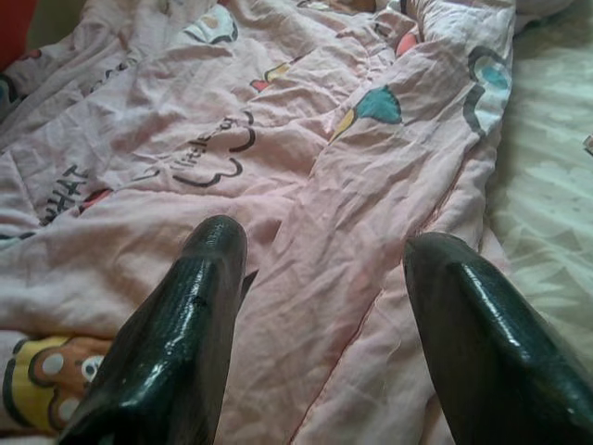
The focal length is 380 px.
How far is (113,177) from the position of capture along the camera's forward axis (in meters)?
0.335

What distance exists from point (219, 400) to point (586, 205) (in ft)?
1.081

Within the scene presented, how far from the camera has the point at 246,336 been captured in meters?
0.193

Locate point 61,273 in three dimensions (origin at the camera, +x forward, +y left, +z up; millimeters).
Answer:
(217, 139, -31)

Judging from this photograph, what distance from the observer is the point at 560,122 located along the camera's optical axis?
0.373m

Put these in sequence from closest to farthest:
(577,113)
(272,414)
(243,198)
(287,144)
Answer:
1. (272,414)
2. (243,198)
3. (287,144)
4. (577,113)

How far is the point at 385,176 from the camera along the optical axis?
0.249 metres

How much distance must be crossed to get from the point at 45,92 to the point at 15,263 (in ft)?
1.148

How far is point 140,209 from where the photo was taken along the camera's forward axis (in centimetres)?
25.2

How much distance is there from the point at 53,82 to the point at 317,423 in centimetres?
53.5

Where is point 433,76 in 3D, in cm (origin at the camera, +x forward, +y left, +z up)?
(30.3, -11.0, 11.7)

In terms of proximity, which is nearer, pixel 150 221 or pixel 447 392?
pixel 447 392

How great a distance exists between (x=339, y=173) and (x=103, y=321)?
0.552 ft

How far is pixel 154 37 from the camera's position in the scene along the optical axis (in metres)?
0.541

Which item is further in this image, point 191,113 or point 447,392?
point 191,113

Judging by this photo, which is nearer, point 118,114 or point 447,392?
point 447,392

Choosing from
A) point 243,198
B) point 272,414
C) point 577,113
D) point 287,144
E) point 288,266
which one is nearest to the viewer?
point 272,414

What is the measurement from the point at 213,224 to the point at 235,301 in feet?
0.069

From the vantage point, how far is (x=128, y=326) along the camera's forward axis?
2.54 inches

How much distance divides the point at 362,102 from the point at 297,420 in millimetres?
232

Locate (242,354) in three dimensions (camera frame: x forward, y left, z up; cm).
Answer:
(18.7, 2.8, -6.8)

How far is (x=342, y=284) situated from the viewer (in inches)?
7.86

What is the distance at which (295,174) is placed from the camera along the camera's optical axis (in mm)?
296
